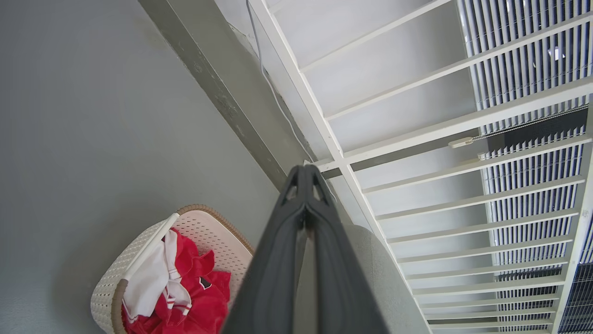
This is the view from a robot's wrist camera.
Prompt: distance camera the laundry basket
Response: Around 17.4 in

